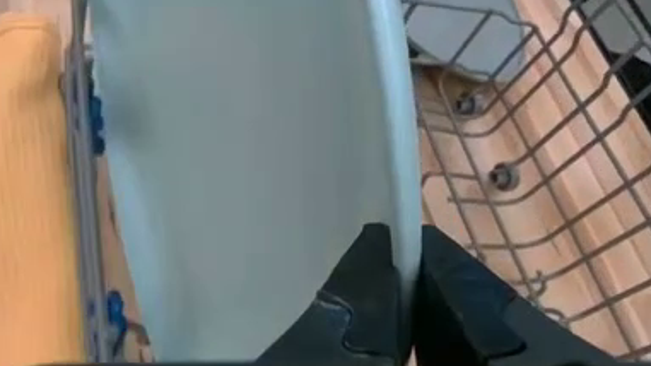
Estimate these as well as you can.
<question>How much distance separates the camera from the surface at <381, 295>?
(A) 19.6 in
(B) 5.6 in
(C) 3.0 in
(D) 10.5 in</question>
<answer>(C)</answer>
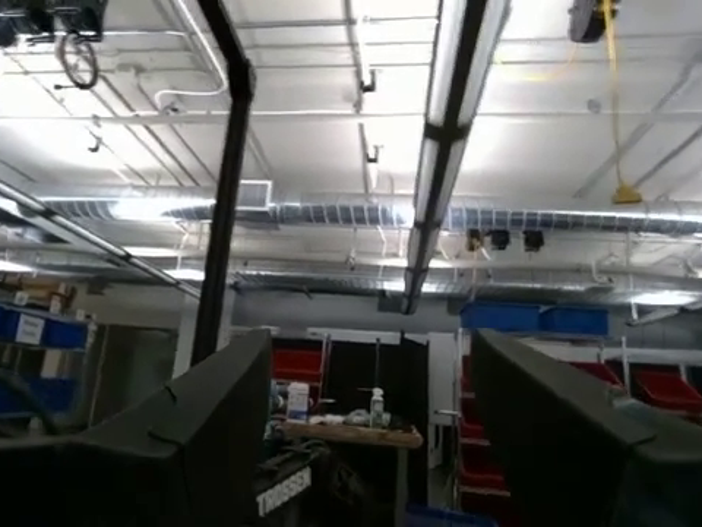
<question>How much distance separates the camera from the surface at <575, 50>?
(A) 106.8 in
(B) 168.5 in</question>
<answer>(A)</answer>
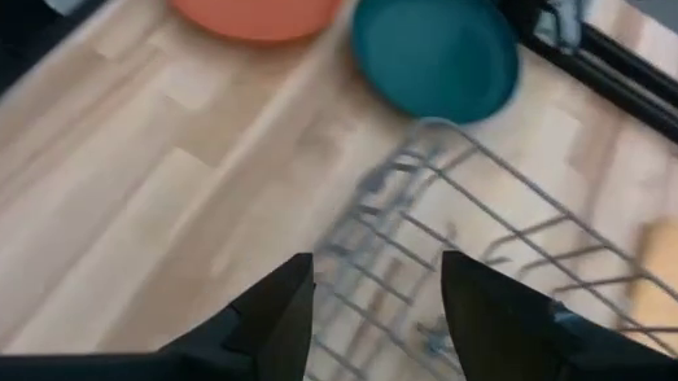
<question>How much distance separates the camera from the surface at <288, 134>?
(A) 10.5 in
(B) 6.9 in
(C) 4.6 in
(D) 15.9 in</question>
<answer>(D)</answer>
